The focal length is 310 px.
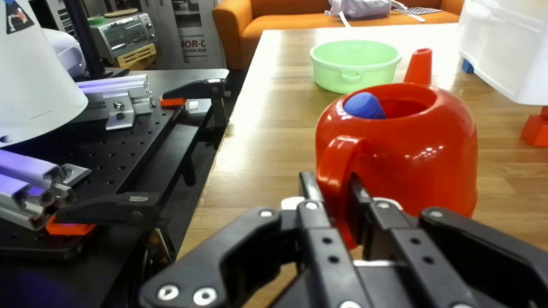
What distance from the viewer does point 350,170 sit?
0.526 feet

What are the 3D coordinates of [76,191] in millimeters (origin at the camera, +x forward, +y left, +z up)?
(321, 202, -37)

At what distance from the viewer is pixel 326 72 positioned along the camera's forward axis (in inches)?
20.80

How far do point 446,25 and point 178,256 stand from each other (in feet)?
3.02

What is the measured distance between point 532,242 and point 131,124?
17.99 inches

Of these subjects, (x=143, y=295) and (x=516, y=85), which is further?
(x=516, y=85)

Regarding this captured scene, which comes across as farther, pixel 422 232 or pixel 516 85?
pixel 516 85

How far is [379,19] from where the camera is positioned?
7.744 ft

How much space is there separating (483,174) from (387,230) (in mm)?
305

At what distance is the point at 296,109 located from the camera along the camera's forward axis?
19.51 inches

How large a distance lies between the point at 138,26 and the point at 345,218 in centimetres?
218.8

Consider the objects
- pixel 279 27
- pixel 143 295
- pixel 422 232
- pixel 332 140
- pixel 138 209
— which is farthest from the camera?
pixel 279 27

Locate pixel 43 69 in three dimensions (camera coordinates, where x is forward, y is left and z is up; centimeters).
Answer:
(32.8, 24.0, 8.9)

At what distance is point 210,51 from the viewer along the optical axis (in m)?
2.50

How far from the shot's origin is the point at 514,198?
1.033 feet

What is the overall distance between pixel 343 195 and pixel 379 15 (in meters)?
2.57

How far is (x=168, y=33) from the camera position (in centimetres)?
237.0

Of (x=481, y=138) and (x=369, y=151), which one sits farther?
(x=481, y=138)

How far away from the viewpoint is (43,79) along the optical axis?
0.33 m

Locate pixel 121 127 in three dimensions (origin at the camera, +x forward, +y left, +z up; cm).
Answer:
(42.0, 20.3, 3.8)

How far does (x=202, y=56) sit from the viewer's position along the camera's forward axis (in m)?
2.53

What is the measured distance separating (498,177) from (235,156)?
29.9cm

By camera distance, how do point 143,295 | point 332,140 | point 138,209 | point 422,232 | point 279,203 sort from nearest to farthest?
point 143,295
point 422,232
point 332,140
point 138,209
point 279,203
